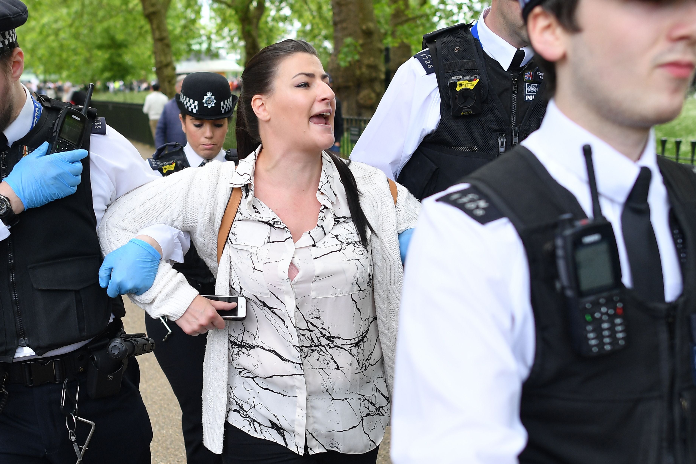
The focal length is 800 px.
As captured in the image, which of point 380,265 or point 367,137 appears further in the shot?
point 367,137

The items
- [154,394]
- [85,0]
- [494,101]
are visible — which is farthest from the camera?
[85,0]

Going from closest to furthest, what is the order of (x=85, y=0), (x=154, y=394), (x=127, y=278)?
(x=127, y=278) < (x=154, y=394) < (x=85, y=0)

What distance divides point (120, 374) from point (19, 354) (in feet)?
1.06

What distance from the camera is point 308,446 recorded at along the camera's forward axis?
2448 mm

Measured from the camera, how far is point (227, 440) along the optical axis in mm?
2490

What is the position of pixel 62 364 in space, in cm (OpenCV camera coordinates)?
(-93, 43, 260)

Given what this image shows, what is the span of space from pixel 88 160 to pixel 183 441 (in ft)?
8.53

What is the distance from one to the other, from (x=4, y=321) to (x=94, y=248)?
37cm

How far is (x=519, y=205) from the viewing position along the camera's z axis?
1279 mm

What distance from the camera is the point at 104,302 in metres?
2.69

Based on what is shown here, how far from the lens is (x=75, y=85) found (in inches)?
1847

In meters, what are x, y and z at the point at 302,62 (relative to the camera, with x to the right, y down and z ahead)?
(-0.15, -0.56, 2.68)

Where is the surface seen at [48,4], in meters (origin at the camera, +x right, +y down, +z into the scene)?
(-10.04, -7.63, 27.40)

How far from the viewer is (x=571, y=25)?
4.34 ft

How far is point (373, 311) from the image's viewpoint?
257 centimetres

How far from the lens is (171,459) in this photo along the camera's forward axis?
4576 mm

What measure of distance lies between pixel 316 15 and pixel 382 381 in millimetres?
15846

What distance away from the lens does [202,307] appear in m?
2.37

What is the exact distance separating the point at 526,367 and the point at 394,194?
142cm

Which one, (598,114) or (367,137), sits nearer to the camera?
(598,114)

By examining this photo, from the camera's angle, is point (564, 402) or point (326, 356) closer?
point (564, 402)

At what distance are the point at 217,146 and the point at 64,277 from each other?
210 cm
